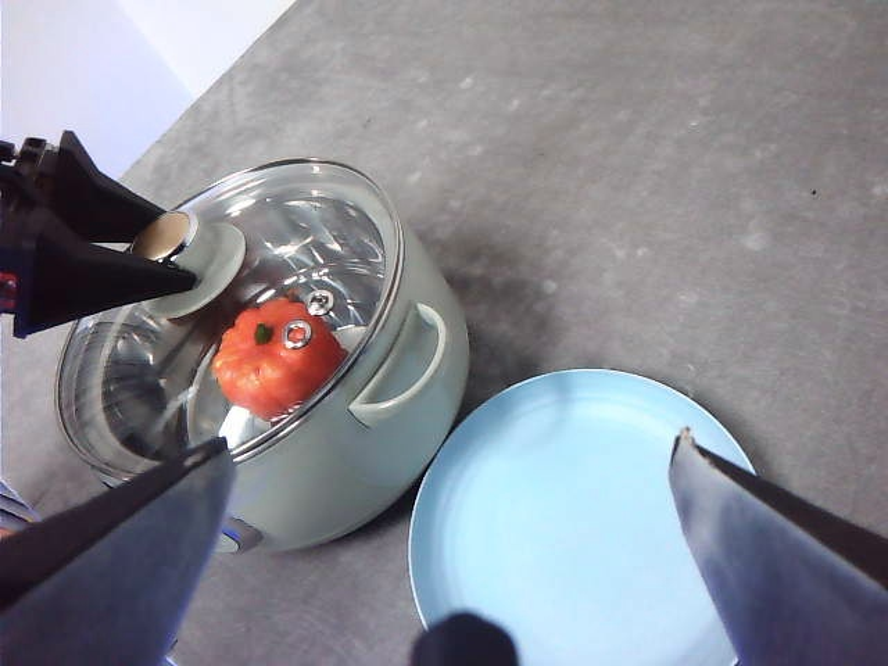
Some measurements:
1. Pushing it away from the image centre, which direction does the lid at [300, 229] go: left or right?
left
2. If pixels are streamed from the bottom row upward, does the lid arrive before the pumpkin?
no
3. If fog creeps into the image from the bottom edge, which of the pumpkin or the lid is swallowed first?
the pumpkin
4. Shifting the gripper to the camera's left: is that moving closer to the lid?
yes
